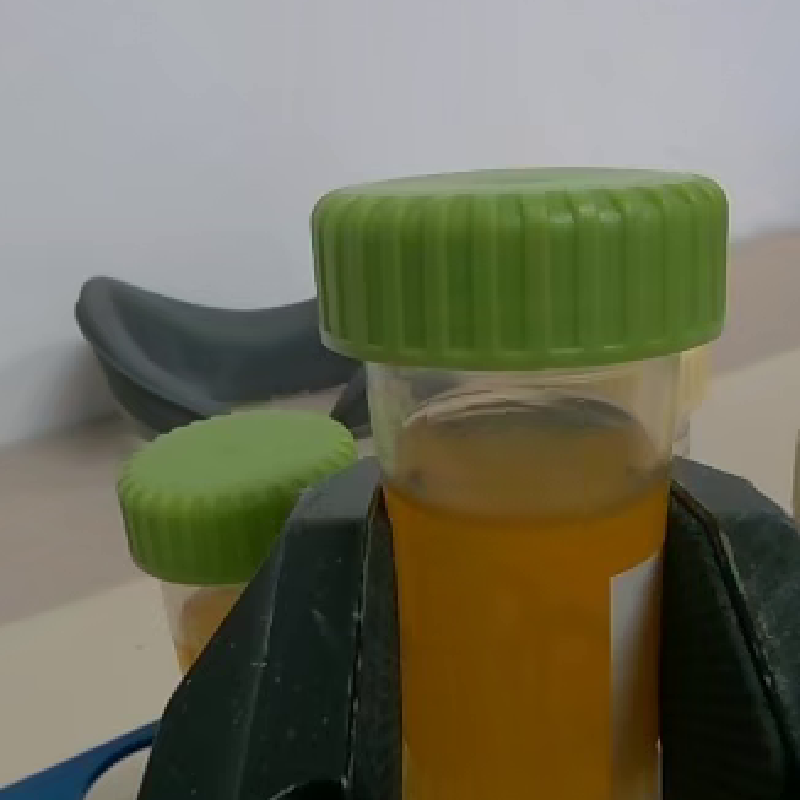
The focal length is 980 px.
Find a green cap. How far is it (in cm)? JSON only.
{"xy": [501, 271], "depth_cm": 6.7}
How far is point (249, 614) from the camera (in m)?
0.071
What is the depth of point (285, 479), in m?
0.131
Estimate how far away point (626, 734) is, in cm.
8.3
